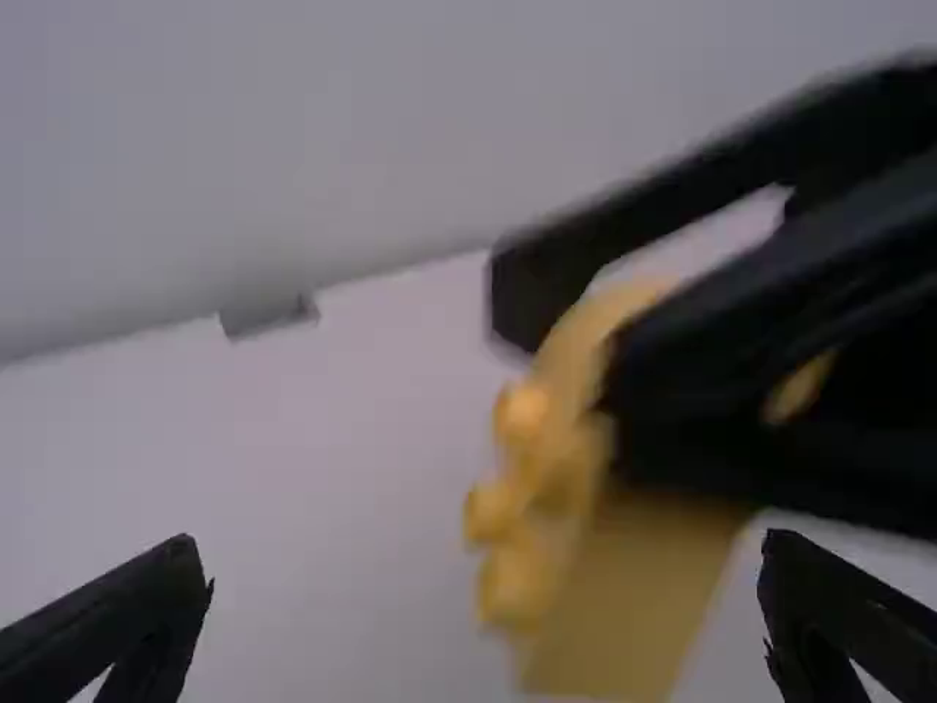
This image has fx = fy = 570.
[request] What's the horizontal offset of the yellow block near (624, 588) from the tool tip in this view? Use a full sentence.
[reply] The left-right offset of the yellow block near (624, 588) with respect to the end effector is 16 mm to the right.
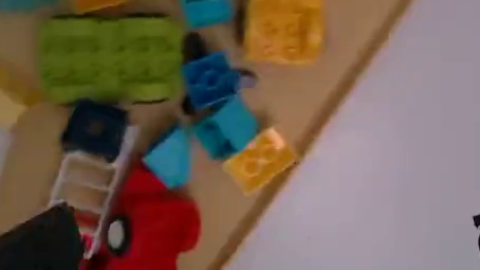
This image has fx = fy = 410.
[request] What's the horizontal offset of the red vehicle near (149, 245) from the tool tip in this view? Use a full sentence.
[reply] The left-right offset of the red vehicle near (149, 245) with respect to the end effector is 87 mm to the left.
